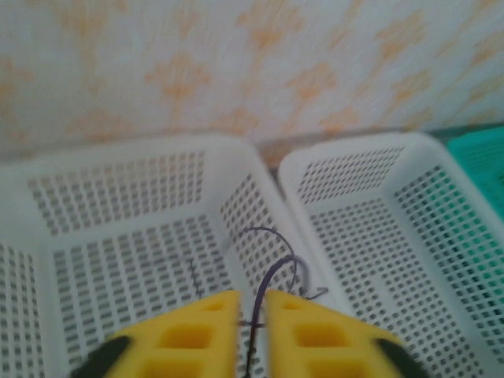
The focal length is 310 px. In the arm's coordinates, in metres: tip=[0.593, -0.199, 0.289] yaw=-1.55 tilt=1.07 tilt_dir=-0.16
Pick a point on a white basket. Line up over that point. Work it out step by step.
White basket: pixel (405, 236)
Spot straight below the gripper: (173, 366)
Offset right in the picture ≈ 0.313 m
Offset up in the picture ≈ 0.172 m
Picture right, in the arm's axes = (cos(yaw), sin(yaw)) = (cos(-1.55), sin(-1.55)) = (0.021, -1.000)
Picture up, in the arm's axes = (-sin(yaw), cos(yaw)) = (1.000, 0.021)
Move = offset right · picture right + offset up · picture up = 0.313 · (0.021, -1.000) + 0.172 · (1.000, 0.021) = (0.179, -0.309) m
Goal = tip + move = (0.593, -0.199) + (0.179, -0.309) = (0.772, -0.508) m
Distance to move = √(0.179² + (-0.309)²) = 0.357 m
Already lined up (within 0.02 m)? 0.357 ≥ 0.02, so no
